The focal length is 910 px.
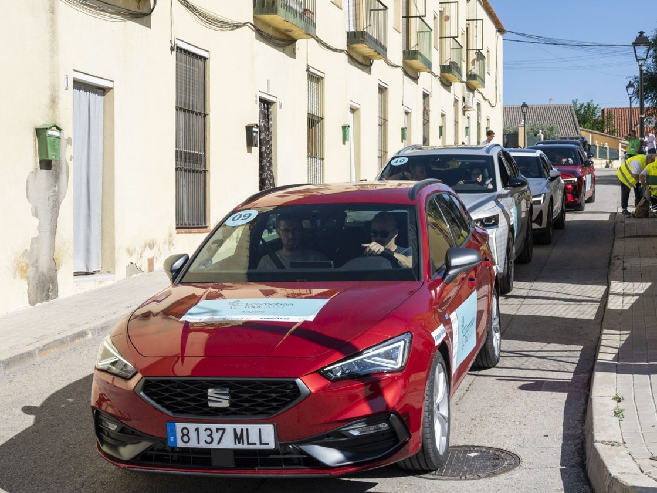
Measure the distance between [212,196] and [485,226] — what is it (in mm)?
6571

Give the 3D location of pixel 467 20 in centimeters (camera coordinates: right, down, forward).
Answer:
(626, -1013, 4074)

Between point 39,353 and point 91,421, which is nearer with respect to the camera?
point 91,421

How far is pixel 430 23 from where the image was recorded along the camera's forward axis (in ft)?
108

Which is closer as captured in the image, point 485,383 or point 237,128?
point 485,383

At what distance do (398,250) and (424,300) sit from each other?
25.8 inches

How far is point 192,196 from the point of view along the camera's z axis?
49.3 ft

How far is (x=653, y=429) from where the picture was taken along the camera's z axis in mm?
5028

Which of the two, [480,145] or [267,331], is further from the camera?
[480,145]

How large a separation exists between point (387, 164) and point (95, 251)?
4.10 m

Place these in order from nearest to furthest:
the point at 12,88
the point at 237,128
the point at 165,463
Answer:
the point at 165,463 < the point at 12,88 < the point at 237,128

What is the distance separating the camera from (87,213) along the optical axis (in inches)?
475

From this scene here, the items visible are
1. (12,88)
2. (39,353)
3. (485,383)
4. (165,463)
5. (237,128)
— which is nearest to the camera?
(165,463)

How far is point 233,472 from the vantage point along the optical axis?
13.5ft

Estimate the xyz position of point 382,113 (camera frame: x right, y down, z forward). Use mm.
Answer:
(1562, -3865, 26412)

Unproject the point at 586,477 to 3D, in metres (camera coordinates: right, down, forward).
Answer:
(1.36, 1.22, 4.78)

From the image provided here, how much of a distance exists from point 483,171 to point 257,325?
764 centimetres

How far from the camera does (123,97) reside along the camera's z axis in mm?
12526

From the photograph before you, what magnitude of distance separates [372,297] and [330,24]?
17.1m

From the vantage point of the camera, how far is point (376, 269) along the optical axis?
17.3 ft

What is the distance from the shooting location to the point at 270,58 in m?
17.6

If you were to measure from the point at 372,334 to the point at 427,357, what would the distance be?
0.35 metres

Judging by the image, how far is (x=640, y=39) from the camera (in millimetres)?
31072
